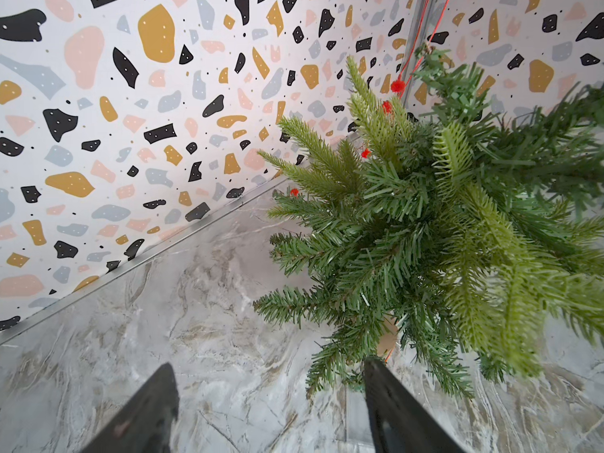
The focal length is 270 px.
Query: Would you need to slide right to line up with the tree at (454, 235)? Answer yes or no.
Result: Yes
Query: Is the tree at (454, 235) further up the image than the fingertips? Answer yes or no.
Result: Yes
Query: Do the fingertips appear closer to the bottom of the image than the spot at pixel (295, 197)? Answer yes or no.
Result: Yes
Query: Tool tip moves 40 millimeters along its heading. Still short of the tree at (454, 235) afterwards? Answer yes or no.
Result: Yes
